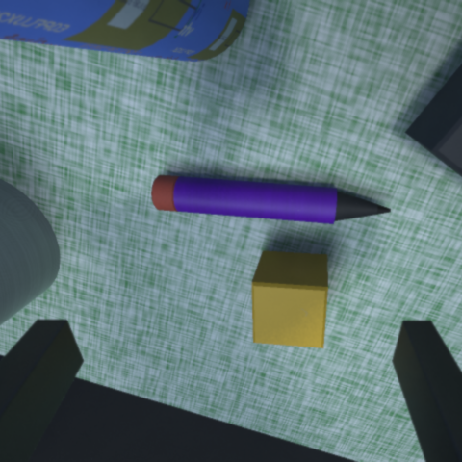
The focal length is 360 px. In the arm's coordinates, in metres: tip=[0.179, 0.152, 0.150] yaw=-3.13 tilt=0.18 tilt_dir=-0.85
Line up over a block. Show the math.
Block: at (290, 298)
Where the gripper would land: (279, 215)
Error right in the picture ≈ 0.009 m
Error up in the picture ≈ -0.028 m
Picture right, in the arm's axes = (cos(yaw), sin(yaw)) = (cos(-3.13), sin(-3.13)) = (-1.000, -0.012)
Picture up, in the arm's axes = (-sin(yaw), cos(yaw)) = (0.012, -1.000)
Move = error right * picture right + error up * picture up = 0.009 * (-1.000, -0.012) + (-0.028) * (0.012, -1.000) = (-0.009, 0.028) m
Goal = tip + move = (0.179, 0.152) + (-0.009, 0.028) = (0.170, 0.180) m
Distance to move = sqrt((-0.009)^2 + 0.028^2) = 0.029 m
Lined up to begin with (within 0.02 m)? 0.029 >= 0.02, so no
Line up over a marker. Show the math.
Marker: at (259, 199)
Where the gripper would land: (279, 215)
Error right in the picture ≈ -0.008 m
Error up in the picture ≈ 0.014 m
Picture right, in the arm's axes = (cos(yaw), sin(yaw)) = (cos(-3.13), sin(-3.13)) = (-1.000, -0.012)
Picture up, in the arm's axes = (-sin(yaw), cos(yaw)) = (0.012, -1.000)
Move = error right * picture right + error up * picture up = -0.008 * (-1.000, -0.012) + 0.014 * (0.012, -1.000) = (0.008, -0.014) m
Goal = tip + move = (0.179, 0.152) + (0.008, -0.014) = (0.187, 0.138) m
Distance to move = sqrt(0.008^2 + (-0.014)^2) = 0.016 m
Lined up to begin with (within 0.02 m)? 0.016 < 0.02, so yes
